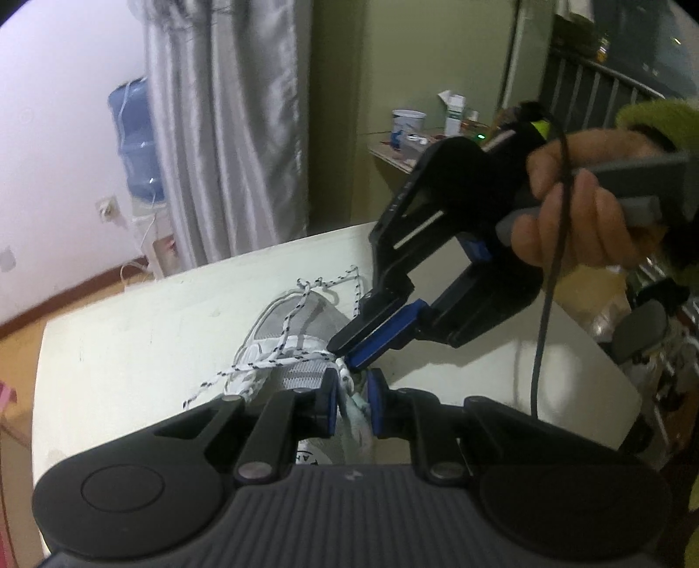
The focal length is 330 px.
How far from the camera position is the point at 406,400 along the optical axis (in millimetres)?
103

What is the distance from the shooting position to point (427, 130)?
0.974m

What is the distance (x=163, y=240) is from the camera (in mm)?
906

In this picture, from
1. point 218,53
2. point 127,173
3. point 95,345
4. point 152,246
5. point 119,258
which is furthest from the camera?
point 119,258

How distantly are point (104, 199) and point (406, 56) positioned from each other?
113.0 cm

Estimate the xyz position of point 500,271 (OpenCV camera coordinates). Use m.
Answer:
(0.090, -0.015, 0.184)

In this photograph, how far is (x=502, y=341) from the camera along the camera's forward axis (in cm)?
29.1

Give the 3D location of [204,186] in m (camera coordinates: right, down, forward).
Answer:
(-0.386, -0.285, 0.752)

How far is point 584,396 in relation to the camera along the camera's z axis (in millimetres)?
245

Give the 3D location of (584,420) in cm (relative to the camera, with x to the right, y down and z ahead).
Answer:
(21.2, 11.3, 22.7)

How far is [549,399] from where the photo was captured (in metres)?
0.244

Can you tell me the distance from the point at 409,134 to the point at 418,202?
28.97 inches

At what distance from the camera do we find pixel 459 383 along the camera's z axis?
0.840 feet

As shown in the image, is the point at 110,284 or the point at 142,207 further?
the point at 110,284

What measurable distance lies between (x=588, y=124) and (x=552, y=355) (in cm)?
182.6

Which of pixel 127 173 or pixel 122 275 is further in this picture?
pixel 122 275

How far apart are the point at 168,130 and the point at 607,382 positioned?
0.974 meters

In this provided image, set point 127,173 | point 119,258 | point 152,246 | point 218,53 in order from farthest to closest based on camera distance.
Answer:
point 119,258
point 152,246
point 127,173
point 218,53

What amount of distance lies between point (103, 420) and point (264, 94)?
0.584 meters

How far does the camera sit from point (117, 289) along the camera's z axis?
106.4cm

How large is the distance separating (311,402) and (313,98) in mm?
972

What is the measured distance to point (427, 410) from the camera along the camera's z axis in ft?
0.300

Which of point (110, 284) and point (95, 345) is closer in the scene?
point (95, 345)
